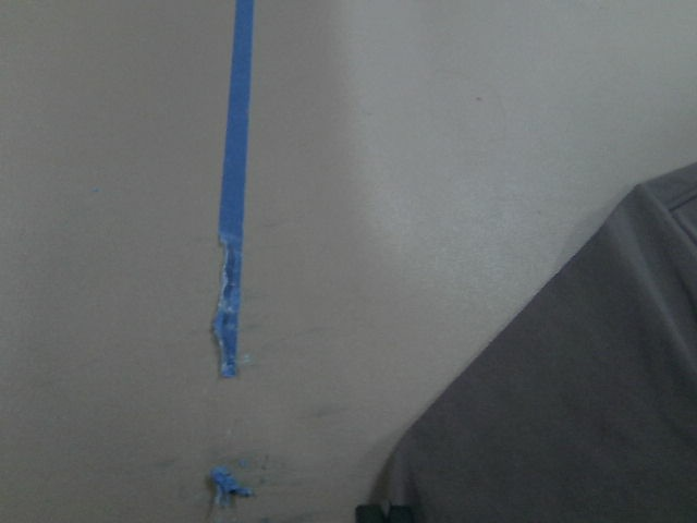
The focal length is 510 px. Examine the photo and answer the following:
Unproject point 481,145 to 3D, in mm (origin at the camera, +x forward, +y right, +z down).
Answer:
(247, 65, -58)

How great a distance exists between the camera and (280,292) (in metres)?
0.20

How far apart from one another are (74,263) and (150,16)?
14.9 cm

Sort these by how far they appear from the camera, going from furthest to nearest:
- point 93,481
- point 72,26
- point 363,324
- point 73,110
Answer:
point 72,26 → point 73,110 → point 363,324 → point 93,481

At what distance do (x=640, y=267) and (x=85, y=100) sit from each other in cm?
26.2

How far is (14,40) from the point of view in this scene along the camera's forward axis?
250 mm

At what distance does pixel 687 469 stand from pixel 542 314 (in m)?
0.07

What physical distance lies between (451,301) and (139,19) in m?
0.22

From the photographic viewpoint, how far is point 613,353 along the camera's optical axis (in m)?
0.20

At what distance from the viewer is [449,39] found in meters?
0.28

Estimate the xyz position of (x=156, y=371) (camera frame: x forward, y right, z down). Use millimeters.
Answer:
(178, -68, 38)

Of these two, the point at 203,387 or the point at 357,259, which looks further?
the point at 357,259

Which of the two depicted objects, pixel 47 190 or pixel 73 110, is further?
pixel 73 110

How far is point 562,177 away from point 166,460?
208 mm

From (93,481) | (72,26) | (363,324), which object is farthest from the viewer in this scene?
(72,26)

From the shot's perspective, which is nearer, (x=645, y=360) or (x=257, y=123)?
(x=645, y=360)

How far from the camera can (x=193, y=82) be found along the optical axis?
24.8 centimetres

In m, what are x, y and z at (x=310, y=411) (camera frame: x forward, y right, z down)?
(0.177, -0.013, 0.051)

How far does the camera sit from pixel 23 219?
7.96 inches

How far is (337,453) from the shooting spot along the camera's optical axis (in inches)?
6.74

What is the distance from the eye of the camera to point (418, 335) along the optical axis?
0.20m

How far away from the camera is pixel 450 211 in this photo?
8.87 inches

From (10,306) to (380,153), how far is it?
6.43 inches
